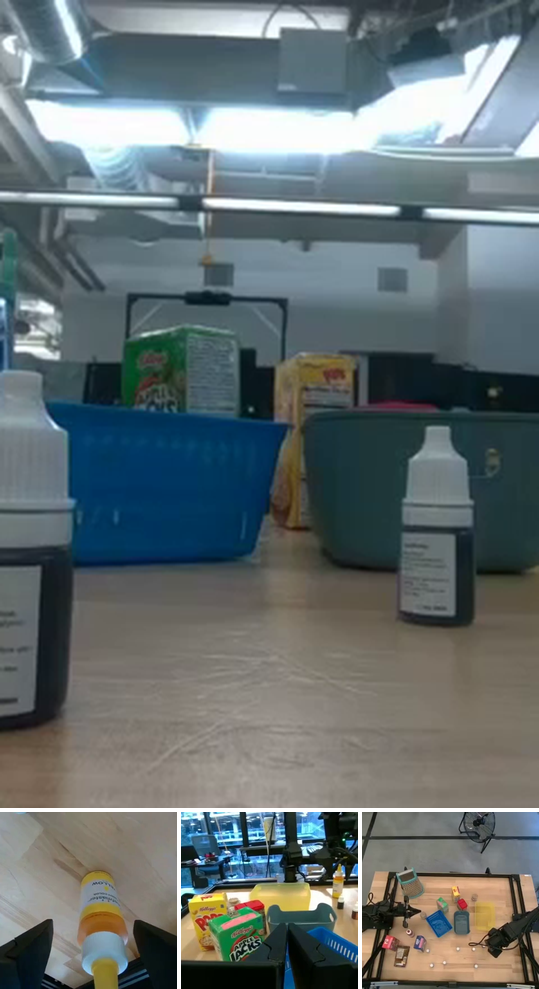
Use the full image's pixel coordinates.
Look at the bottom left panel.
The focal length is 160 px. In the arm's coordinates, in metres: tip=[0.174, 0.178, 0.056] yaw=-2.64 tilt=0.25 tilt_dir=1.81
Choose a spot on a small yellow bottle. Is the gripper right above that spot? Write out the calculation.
Small yellow bottle: pixel (99, 918)
Where the gripper would land: (95, 927)
Gap right in the image ≈ 0.002 m
Gap up in the image ≈ 0.009 m
Image right, in the arm's axes = (cos(yaw), sin(yaw)) = (cos(-2.64), sin(-2.64)) = (-0.877, -0.481)
Image up, in the arm's axes = (-sin(yaw), cos(yaw)) = (0.481, -0.877)
Move = gap right × image right + gap up × image up = 0.002 × (-0.877, -0.481) + 0.009 × (0.481, -0.877) = (0.003, -0.009) m
New position = tip + move = (0.174, 0.178) + (0.003, -0.009) = (0.177, 0.169) m
Length of the move = √(0.003² + (-0.009)²) = 0.009 m
Lined up (within 0.02 m)? 0.009 < 0.02, so yes
